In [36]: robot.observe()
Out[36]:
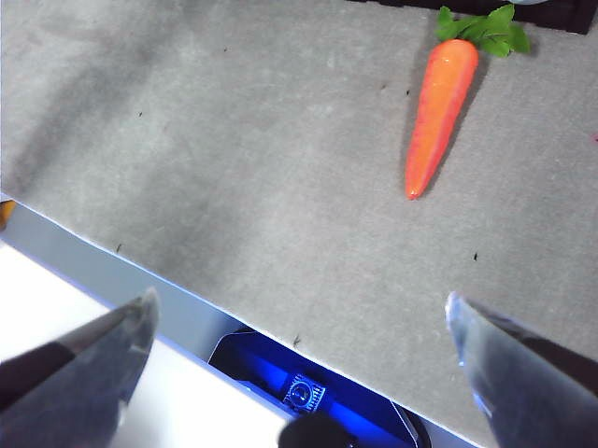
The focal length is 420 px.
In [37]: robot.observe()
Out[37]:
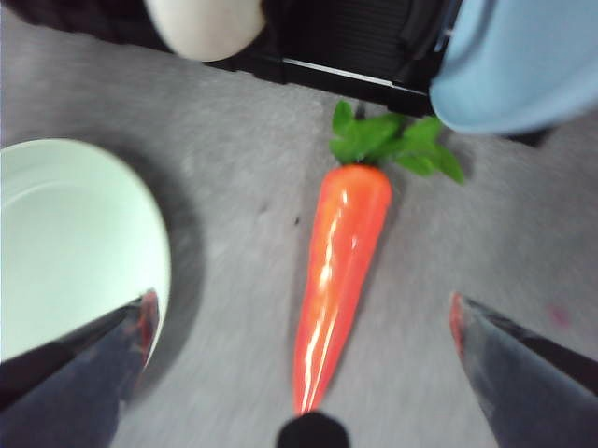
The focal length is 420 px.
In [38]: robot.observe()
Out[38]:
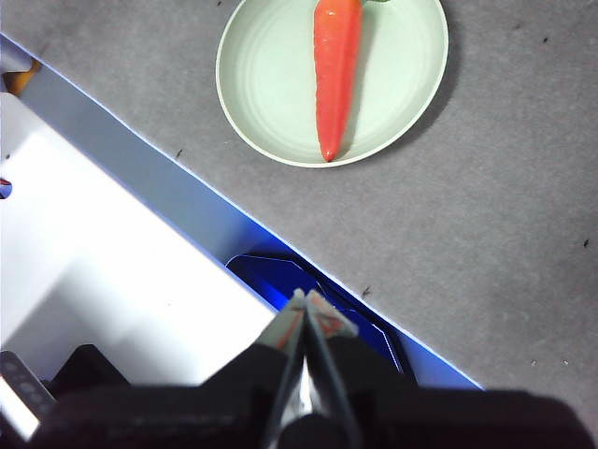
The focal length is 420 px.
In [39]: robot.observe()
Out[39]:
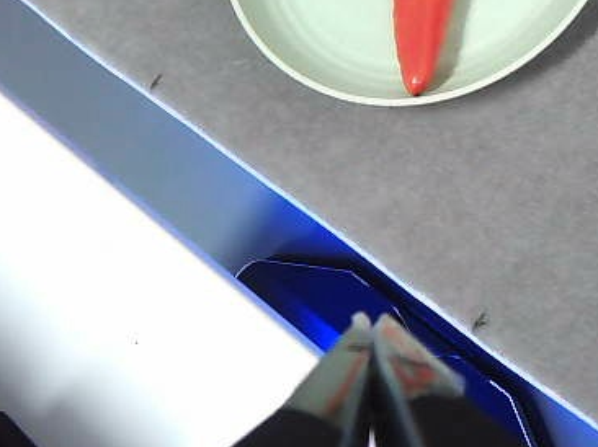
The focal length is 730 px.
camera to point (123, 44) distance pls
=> 42.1 centimetres
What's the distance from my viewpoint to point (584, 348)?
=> 31.7 centimetres
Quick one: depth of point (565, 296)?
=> 32.2 centimetres
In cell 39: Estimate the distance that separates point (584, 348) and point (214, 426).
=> 17.9 centimetres
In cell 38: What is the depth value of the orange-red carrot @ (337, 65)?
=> 34.1 centimetres
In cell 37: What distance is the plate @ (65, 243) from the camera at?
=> 29.3 centimetres
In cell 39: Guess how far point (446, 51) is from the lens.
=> 35.9 centimetres
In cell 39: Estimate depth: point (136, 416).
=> 38.4 centimetres
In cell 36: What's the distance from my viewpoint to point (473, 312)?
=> 11.7 centimetres
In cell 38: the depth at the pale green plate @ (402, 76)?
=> 35.9 centimetres
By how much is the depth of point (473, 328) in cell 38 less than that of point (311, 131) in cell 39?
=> 6.4 centimetres
